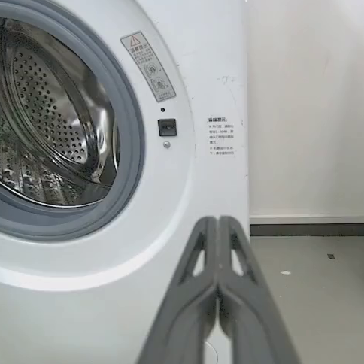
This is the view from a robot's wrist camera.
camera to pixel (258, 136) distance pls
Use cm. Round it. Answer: 94 cm
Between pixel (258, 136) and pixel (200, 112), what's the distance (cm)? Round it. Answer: 54 cm
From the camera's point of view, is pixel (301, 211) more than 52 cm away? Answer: Yes
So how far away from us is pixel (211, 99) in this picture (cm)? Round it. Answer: 42 cm
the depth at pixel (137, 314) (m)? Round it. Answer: 0.58 m
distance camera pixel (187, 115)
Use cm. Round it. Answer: 45 cm
